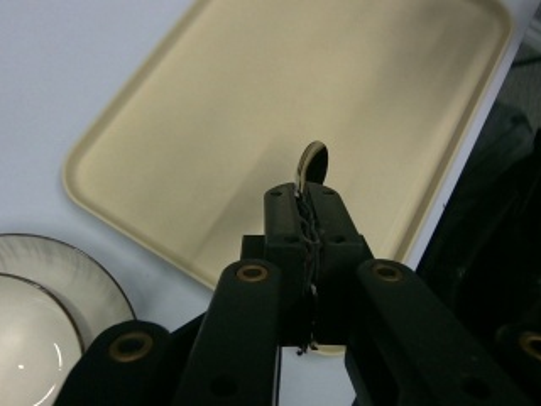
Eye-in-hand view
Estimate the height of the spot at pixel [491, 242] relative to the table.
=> around 0.0 cm
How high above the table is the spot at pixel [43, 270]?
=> around 1.8 cm
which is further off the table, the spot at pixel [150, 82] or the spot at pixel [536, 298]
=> the spot at pixel [536, 298]
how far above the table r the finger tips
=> around 17.5 cm
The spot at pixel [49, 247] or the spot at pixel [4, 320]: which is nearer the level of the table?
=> the spot at pixel [49, 247]
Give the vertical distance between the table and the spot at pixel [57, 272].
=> around 1.8 cm
